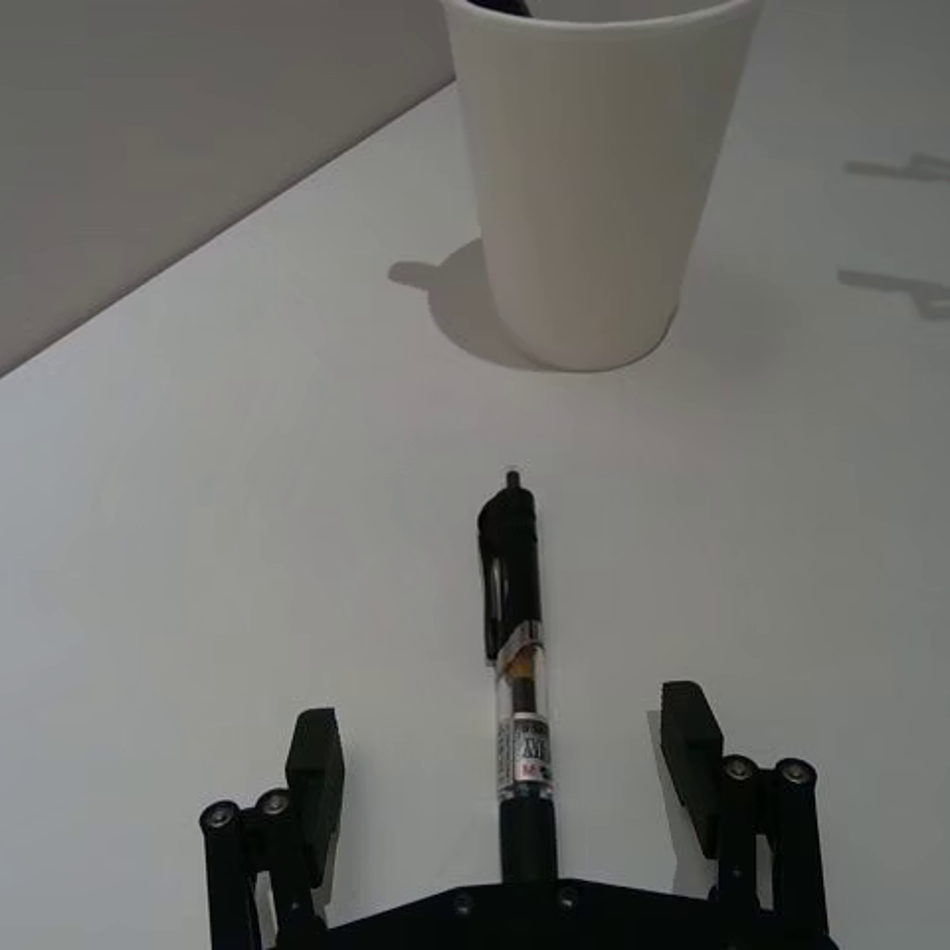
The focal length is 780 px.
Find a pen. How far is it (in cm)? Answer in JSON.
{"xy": [509, 519], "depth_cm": 20.5}
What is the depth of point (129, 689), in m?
0.182
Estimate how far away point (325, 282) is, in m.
0.304
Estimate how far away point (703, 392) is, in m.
0.252
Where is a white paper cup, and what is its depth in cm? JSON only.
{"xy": [596, 119], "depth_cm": 18.7}
